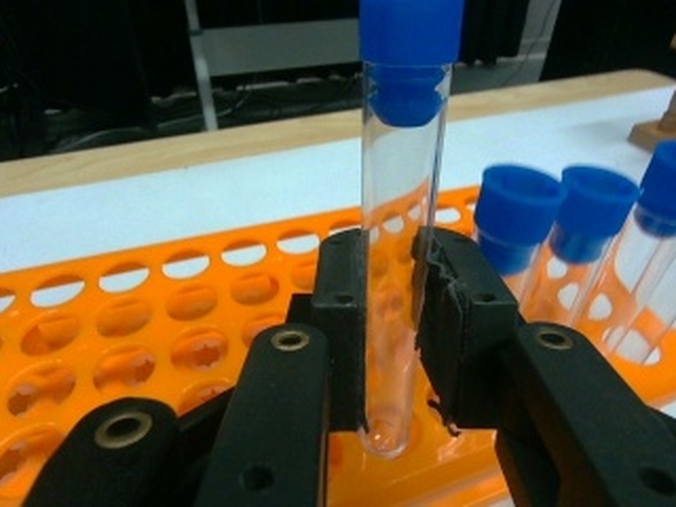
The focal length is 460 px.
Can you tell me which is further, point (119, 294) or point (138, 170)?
point (138, 170)

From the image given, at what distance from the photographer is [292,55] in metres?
1.65

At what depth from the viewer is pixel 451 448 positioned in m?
0.12

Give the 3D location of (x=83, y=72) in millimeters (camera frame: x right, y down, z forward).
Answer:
(-838, -596, 1527)

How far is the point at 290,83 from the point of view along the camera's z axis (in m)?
2.15

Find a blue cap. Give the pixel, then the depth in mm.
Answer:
(410, 41), 58 mm

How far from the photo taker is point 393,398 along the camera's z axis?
93 mm

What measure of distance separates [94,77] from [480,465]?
5.710 ft

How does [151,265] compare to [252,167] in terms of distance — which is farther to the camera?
[252,167]

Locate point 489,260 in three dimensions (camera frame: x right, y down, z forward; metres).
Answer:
(0.028, 0.001, 0.085)

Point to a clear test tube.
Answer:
(396,212)

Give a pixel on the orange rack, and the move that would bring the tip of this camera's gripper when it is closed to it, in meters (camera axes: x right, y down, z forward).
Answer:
(62, 339), offset (-0.107, 0.022, 0.046)

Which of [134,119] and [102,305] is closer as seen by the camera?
[102,305]

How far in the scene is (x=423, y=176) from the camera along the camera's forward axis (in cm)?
6.9

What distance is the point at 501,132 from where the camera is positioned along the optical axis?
0.39m

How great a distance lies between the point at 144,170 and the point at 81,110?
1648mm

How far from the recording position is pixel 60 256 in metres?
0.26

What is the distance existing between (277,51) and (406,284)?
171.2 centimetres

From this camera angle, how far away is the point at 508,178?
0.09m

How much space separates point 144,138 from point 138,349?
1.79m
